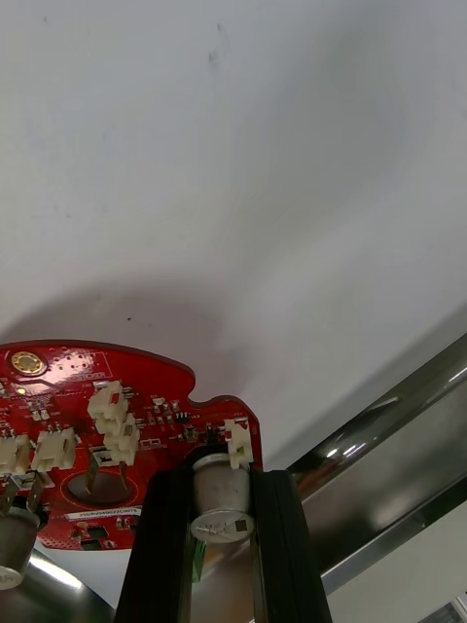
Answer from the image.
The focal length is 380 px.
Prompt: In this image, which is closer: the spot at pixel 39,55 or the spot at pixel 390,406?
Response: the spot at pixel 39,55

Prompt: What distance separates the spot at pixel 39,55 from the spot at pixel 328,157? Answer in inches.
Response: 3 inches

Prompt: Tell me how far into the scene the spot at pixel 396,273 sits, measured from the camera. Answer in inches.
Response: 5 inches

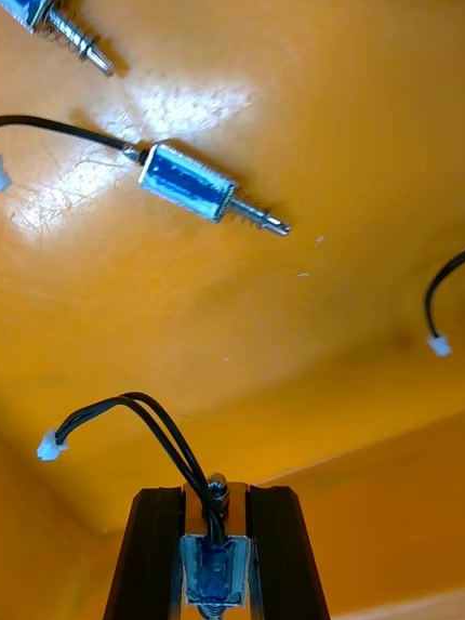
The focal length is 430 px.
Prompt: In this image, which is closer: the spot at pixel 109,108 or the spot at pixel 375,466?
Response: the spot at pixel 109,108

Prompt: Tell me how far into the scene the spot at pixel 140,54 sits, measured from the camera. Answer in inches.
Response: 5 inches

